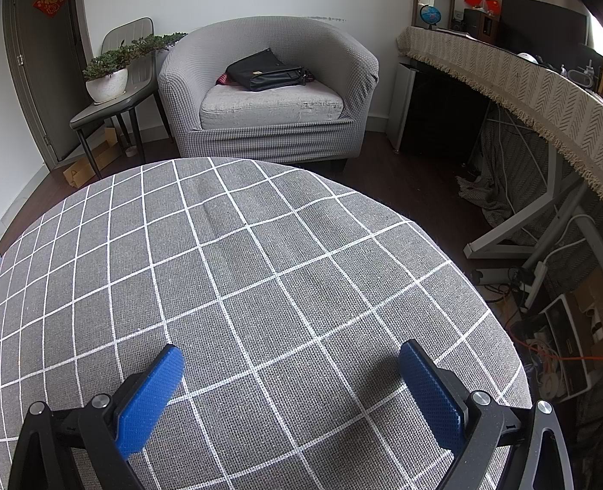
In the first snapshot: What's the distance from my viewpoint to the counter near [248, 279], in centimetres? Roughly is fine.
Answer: about 13 cm
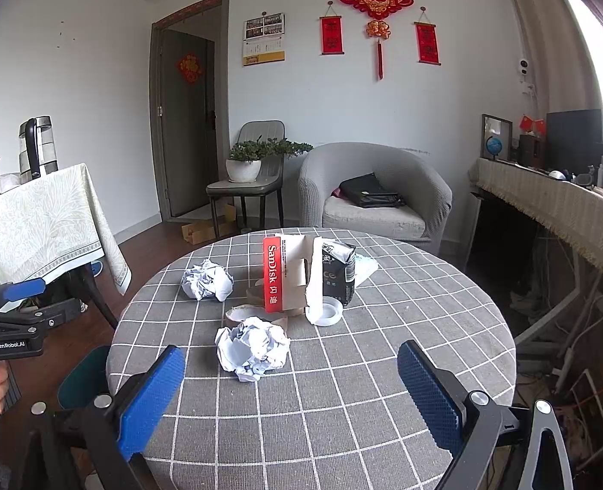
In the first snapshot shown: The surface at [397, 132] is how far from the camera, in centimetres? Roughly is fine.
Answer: about 120 cm
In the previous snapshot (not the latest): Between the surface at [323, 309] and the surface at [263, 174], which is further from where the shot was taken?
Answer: the surface at [263, 174]
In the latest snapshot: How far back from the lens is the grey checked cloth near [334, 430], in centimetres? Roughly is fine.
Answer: about 15 cm
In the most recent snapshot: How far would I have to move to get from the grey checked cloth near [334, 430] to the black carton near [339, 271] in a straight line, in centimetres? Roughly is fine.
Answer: about 15 cm
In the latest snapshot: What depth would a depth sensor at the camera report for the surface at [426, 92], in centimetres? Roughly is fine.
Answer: about 131 cm
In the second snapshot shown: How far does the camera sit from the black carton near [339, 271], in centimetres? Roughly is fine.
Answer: about 26 cm
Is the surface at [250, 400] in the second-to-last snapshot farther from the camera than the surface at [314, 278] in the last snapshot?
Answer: no
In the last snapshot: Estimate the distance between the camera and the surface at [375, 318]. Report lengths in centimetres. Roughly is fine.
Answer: about 27 cm
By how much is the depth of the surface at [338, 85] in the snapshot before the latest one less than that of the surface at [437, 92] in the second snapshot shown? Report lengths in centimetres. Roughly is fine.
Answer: 47 cm
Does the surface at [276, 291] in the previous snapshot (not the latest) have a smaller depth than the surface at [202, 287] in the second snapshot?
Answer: yes
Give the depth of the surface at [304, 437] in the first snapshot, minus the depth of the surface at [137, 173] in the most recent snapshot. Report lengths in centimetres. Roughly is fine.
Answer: -187 cm
